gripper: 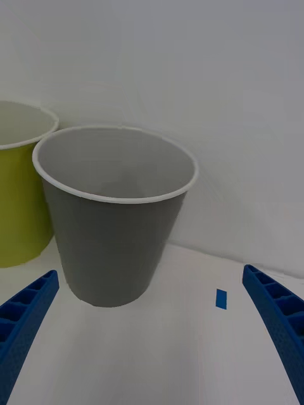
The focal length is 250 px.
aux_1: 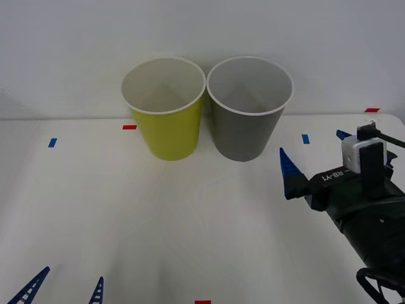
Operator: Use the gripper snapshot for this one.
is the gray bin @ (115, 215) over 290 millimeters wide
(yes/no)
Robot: No
